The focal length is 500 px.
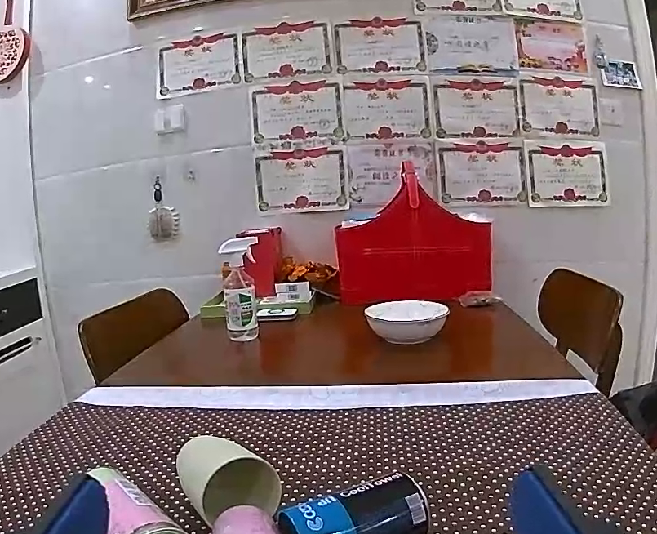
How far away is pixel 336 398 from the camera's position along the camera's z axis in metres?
0.71

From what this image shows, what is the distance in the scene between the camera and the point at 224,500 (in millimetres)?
407

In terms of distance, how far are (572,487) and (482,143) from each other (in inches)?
47.29

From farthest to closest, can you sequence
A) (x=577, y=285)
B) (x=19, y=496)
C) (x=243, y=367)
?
(x=577, y=285)
(x=243, y=367)
(x=19, y=496)

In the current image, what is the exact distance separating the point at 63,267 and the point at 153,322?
65.5cm

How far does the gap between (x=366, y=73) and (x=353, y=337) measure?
0.85m

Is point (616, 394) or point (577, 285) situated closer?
point (616, 394)

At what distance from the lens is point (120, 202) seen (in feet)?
5.15

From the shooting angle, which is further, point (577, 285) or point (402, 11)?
point (402, 11)

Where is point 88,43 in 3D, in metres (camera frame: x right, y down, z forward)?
(-0.818, -0.814, 1.504)

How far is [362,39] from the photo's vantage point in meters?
1.44

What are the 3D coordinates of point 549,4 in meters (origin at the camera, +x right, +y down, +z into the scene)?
(0.711, -0.874, 1.363)

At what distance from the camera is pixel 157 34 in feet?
4.87

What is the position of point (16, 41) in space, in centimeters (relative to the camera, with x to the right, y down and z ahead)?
(-112.5, -88.7, 147.4)

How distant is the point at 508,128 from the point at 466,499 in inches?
49.71

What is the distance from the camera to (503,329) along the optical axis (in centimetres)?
103.4

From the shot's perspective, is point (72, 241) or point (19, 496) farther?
point (72, 241)

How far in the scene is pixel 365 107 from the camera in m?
1.47

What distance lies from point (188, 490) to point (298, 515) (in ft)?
0.42

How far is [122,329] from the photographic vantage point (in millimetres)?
1083

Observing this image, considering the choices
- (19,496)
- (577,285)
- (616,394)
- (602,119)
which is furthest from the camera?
(602,119)

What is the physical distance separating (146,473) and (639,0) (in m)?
1.93

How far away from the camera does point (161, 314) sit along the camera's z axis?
1.25m
